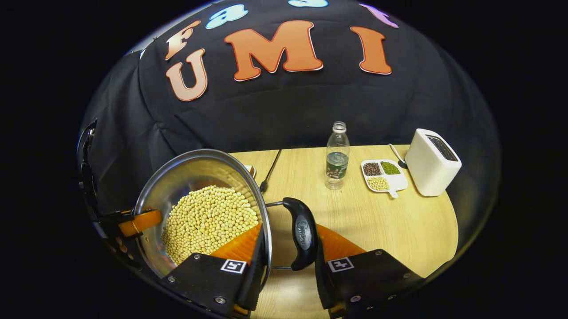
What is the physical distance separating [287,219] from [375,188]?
0.906ft

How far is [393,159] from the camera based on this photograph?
43.8cm

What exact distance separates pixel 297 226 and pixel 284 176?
384 millimetres

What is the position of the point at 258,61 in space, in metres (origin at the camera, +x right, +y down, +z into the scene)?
(-0.103, -0.443, 0.397)

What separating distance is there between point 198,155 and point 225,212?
0.107 meters

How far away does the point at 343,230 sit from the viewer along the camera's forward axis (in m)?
0.294

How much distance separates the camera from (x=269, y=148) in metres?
0.711

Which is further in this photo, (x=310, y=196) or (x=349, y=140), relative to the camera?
(x=349, y=140)

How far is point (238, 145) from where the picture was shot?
28.91 inches

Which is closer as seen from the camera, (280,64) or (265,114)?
(280,64)

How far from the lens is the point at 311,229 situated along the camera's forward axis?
107 mm

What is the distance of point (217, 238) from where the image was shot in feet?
0.514

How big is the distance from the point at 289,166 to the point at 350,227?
1.076 feet

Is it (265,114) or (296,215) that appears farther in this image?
(265,114)

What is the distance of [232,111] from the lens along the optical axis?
23.11 inches

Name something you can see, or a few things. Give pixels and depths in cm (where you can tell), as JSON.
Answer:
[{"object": "water bottle", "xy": [337, 157]}, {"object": "pot", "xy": [199, 177], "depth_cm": 21.2}, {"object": "desk", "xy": [377, 222], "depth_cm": 27.7}, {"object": "black handle", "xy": [301, 232], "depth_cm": 10.6}, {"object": "white box", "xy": [432, 161]}]

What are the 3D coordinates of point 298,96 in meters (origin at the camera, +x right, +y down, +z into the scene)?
(0.055, -0.299, 0.503)

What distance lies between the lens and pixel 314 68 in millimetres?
398
